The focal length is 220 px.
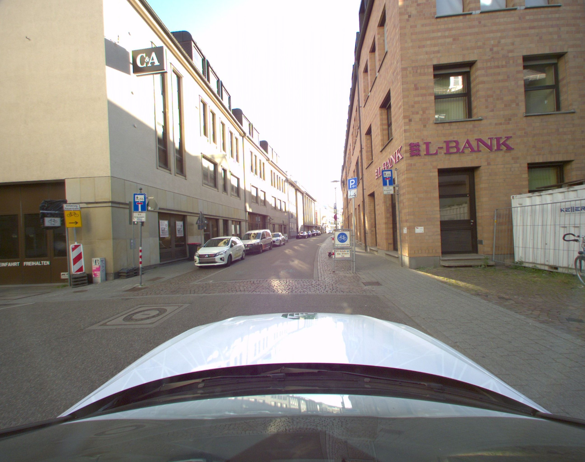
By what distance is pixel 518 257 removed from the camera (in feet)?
23.3

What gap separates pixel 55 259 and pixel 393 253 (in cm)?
1426

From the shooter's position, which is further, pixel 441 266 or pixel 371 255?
pixel 371 255

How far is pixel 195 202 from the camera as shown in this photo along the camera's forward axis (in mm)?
14192

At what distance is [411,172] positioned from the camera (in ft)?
26.2

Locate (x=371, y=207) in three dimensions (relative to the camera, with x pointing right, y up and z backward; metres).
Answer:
(4.68, 1.34, -13.61)

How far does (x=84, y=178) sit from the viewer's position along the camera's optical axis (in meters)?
8.50

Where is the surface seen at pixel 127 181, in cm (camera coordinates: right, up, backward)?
(-715, 203, -927)

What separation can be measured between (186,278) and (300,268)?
14.6 ft

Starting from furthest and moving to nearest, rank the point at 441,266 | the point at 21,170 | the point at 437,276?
1. the point at 21,170
2. the point at 441,266
3. the point at 437,276

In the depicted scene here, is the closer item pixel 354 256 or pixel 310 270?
pixel 310 270

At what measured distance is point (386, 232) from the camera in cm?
1065

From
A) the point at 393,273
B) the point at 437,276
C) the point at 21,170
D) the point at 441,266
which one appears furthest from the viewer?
the point at 21,170

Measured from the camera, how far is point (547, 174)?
26.9 ft

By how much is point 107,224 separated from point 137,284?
9.39ft

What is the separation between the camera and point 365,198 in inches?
577

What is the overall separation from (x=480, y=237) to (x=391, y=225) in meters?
3.38

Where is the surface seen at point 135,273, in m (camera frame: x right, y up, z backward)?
(-6.63, -1.77, -9.00)

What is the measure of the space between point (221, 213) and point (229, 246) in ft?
24.6

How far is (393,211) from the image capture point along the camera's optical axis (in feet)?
34.2

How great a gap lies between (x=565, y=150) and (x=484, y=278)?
6.01m

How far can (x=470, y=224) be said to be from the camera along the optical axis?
26.9 feet

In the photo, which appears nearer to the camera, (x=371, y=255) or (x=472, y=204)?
(x=472, y=204)
